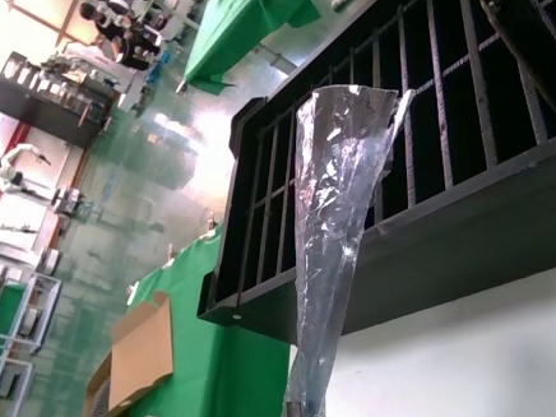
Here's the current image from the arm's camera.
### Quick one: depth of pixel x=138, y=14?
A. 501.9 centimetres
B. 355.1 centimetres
A.

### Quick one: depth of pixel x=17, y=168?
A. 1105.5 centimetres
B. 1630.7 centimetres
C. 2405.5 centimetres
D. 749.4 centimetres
D.

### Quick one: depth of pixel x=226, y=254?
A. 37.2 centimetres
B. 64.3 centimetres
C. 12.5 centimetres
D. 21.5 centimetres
B.

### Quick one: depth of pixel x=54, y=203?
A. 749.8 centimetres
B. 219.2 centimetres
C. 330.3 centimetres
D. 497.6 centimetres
A.

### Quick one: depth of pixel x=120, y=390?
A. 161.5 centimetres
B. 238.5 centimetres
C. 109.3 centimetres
C.

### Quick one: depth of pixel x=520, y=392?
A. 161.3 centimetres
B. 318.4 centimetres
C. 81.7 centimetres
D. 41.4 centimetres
D.

